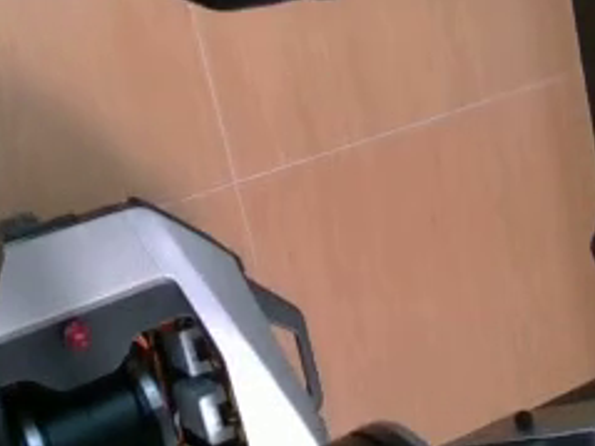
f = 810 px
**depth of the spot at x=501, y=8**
~5.1 feet.

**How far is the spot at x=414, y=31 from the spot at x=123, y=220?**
~2.4 feet.

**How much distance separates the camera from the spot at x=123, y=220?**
~3.0 feet.

